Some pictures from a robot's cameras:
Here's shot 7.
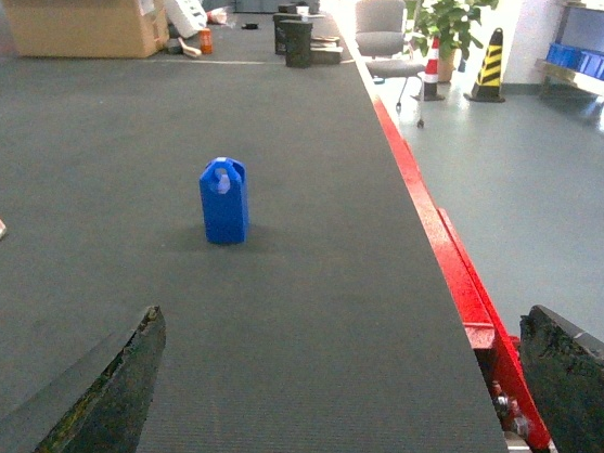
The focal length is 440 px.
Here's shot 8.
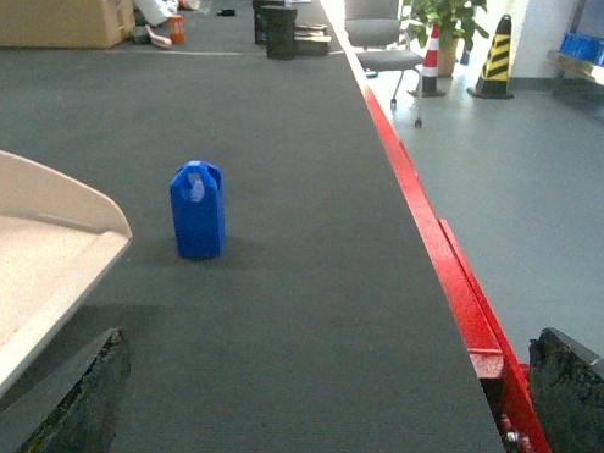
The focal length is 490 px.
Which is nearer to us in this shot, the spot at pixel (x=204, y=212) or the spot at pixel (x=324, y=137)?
The spot at pixel (x=204, y=212)
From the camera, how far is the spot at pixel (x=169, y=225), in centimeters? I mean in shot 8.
56.3 cm
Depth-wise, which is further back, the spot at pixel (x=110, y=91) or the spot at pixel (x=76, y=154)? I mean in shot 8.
The spot at pixel (x=110, y=91)
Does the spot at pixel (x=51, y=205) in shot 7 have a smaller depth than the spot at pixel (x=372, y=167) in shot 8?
Yes
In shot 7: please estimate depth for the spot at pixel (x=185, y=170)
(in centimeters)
69.3 cm
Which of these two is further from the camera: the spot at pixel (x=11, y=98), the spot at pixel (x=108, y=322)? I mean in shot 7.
The spot at pixel (x=11, y=98)
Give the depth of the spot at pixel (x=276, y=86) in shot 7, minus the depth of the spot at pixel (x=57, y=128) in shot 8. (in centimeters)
30.4 cm
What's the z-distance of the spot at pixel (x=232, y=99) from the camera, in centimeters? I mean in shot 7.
105.6 cm
